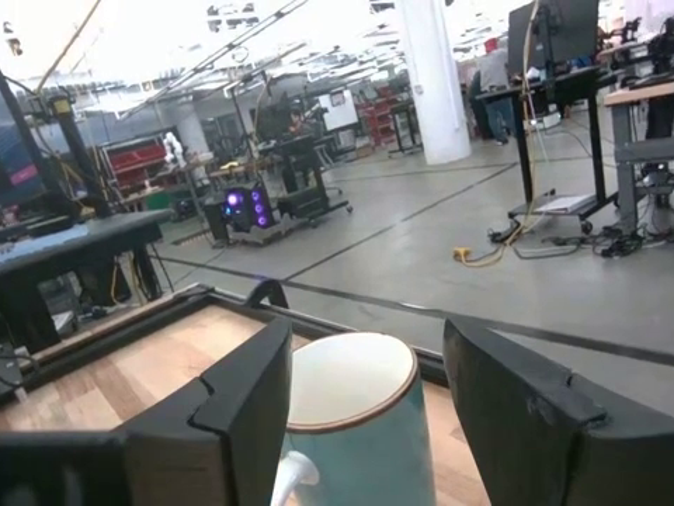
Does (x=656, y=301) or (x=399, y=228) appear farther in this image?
(x=399, y=228)

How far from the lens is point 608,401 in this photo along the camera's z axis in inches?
2.59

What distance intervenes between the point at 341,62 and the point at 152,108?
237.8cm

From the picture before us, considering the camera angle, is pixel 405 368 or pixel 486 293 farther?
pixel 486 293

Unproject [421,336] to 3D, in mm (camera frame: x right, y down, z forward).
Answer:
(410, 406, 2222)

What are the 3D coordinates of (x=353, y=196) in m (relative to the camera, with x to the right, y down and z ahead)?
(0.190, -0.682, 5.502)

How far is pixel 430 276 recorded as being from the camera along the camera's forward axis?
9.464 feet

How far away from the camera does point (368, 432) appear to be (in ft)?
0.721

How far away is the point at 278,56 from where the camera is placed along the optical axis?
17.871ft

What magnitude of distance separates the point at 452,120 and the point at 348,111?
1268 mm

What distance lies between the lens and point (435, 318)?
7.726 ft

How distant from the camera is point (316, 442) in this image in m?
0.220

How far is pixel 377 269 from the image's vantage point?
3.245m

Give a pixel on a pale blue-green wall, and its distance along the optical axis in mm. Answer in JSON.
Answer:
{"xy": [365, 457], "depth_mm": 223}

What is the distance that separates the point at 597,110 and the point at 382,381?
10.479 ft

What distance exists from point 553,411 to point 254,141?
203.07 inches

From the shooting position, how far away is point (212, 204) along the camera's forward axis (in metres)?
5.096

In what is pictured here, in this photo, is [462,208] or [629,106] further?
[462,208]
